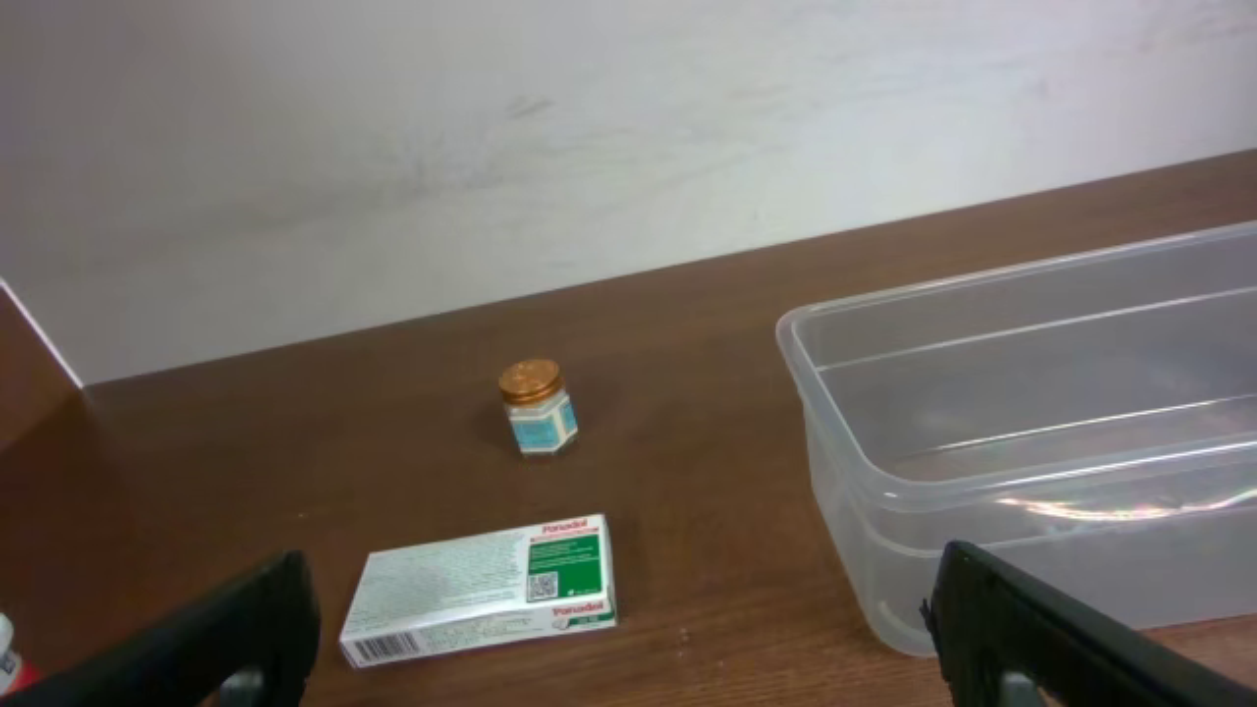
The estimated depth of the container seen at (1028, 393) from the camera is 324 mm.
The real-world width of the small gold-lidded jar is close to 37 mm.
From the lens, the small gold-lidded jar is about 387 mm away.
